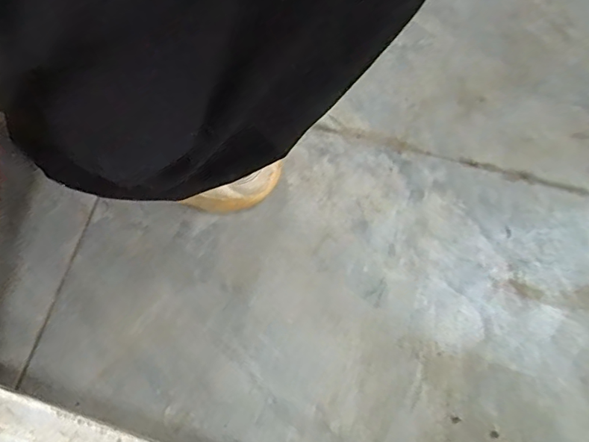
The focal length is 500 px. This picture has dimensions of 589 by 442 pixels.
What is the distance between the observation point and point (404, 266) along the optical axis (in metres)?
0.470

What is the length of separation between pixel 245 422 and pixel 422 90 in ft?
1.196

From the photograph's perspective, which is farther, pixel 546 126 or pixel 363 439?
pixel 546 126

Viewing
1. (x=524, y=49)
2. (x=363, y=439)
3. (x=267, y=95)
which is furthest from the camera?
(x=524, y=49)

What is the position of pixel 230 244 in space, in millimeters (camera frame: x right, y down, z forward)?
(-59, 22, 458)

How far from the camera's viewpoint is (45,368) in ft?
1.361

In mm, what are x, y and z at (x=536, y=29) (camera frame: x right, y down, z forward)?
(266, -211, 573)

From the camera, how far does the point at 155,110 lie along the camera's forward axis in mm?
257

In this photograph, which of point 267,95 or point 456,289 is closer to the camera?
point 267,95

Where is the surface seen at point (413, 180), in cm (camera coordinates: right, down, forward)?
(11.5, -4.0, 49.9)

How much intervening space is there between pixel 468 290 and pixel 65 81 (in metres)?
0.373

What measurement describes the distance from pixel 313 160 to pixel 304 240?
3.25 inches

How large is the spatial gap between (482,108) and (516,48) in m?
0.105

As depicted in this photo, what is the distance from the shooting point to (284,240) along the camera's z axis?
1.517 ft

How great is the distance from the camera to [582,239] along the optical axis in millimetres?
494

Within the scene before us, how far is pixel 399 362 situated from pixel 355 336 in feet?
0.138

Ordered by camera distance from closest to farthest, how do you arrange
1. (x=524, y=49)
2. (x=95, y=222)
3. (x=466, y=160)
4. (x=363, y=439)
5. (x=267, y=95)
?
(x=267, y=95) < (x=363, y=439) < (x=95, y=222) < (x=466, y=160) < (x=524, y=49)

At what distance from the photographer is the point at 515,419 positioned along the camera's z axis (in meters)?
0.429

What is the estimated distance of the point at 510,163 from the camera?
516mm

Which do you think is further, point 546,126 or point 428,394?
point 546,126

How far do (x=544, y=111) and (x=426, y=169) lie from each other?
0.492 ft

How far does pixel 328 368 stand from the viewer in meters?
0.426

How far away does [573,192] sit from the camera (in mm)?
511
